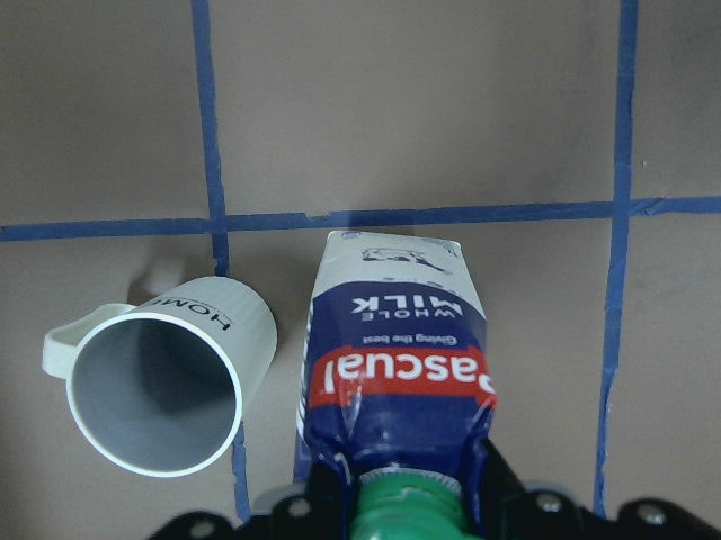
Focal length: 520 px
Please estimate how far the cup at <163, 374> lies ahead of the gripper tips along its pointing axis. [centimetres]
15.9 cm ahead.

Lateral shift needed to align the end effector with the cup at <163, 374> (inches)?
About 5.3 in to the left.

